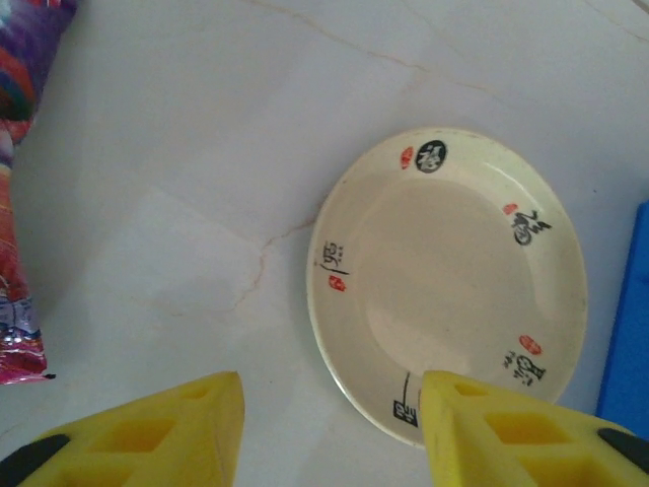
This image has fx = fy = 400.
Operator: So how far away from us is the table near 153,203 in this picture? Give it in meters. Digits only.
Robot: 0.166
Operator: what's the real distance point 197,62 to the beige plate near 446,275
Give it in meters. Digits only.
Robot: 0.156
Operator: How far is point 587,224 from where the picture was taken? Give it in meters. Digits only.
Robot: 0.236
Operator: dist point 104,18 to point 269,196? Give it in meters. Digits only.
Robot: 0.104
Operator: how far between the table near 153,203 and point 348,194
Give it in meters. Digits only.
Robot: 0.083
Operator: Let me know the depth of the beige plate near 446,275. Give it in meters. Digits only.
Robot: 0.201
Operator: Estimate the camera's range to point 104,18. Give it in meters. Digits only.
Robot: 0.171
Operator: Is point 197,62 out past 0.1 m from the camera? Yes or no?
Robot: yes
